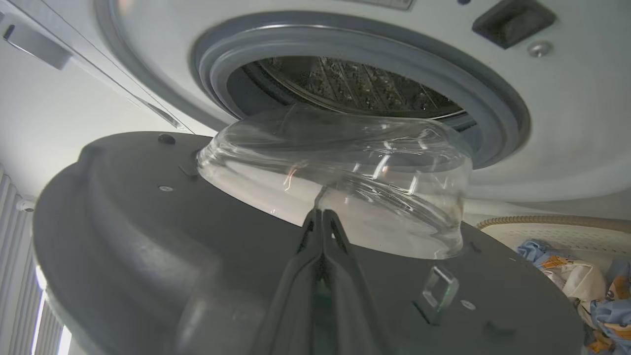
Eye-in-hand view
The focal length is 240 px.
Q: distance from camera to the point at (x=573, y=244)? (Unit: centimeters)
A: The estimated depth of the point at (x=573, y=244) from the camera is 33.6 cm.
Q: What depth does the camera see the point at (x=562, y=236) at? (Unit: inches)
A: The z-distance from the camera to the point at (x=562, y=236) is 13.0 in.
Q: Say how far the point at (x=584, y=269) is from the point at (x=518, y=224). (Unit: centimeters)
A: As the crow flies, the point at (x=584, y=269) to the point at (x=518, y=224) is 9.5 cm.
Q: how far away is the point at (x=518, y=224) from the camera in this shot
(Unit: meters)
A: Looking through the camera, the point at (x=518, y=224) is about 0.360 m away.
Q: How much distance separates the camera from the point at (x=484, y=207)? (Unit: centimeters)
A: The range from the camera to the point at (x=484, y=207) is 36.7 cm.
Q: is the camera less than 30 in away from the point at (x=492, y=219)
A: yes
